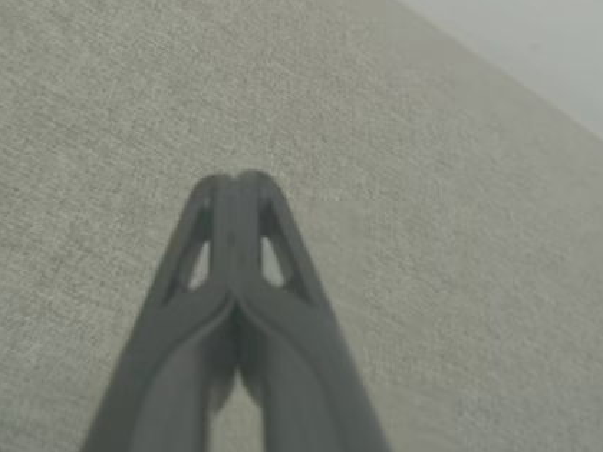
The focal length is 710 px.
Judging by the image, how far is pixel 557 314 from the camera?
1.062ft

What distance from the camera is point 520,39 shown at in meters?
0.699

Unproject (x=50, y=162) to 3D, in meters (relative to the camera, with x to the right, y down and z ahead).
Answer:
(-0.077, -0.020, 0.212)

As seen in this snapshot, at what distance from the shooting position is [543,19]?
26.80 inches

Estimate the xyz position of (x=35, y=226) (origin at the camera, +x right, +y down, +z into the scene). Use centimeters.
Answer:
(-7.6, 0.0, 19.9)

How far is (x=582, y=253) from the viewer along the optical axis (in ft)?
1.211

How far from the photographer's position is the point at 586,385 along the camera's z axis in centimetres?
30.6

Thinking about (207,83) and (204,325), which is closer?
(204,325)

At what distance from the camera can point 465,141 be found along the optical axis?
37.0 centimetres

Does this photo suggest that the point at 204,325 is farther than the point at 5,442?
No

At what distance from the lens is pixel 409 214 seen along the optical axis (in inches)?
11.88

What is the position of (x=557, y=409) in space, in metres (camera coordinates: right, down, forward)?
(0.100, 0.071, 0.287)

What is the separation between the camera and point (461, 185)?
339mm

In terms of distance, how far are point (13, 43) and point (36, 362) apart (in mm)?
111

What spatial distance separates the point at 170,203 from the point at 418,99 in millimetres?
183

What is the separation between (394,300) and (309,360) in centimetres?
19.7

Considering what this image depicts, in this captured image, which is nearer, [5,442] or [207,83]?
[5,442]

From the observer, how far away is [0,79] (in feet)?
0.713

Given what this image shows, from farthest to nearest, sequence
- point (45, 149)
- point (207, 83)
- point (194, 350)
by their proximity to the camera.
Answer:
1. point (207, 83)
2. point (45, 149)
3. point (194, 350)

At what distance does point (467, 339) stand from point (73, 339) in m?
0.152

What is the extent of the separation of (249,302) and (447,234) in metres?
0.238

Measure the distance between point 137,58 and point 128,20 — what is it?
0.021 metres

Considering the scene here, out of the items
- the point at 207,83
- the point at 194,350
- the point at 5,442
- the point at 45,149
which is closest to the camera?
the point at 194,350
